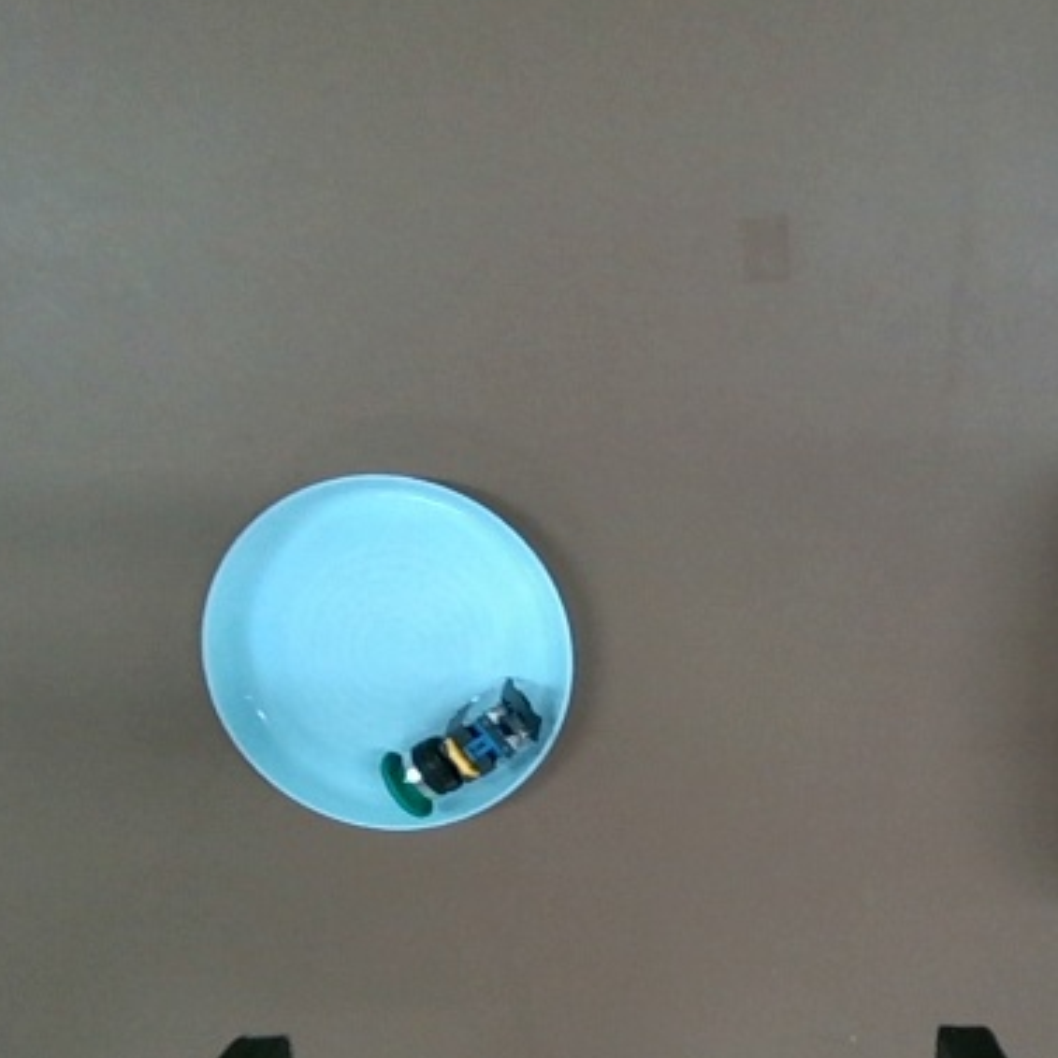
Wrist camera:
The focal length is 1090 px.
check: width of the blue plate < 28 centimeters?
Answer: Yes
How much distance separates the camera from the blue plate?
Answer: 55.4 centimeters
